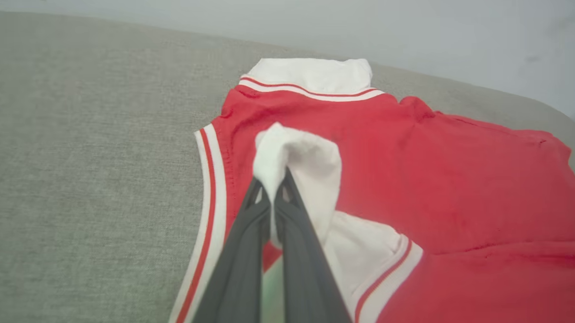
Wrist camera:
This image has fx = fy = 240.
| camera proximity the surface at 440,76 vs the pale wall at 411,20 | the pale wall at 411,20 |
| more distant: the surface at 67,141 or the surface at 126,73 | the surface at 126,73 |
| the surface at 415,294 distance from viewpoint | 15 centimetres |
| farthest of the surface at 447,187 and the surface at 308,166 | the surface at 447,187 |
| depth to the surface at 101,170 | 15 centimetres |
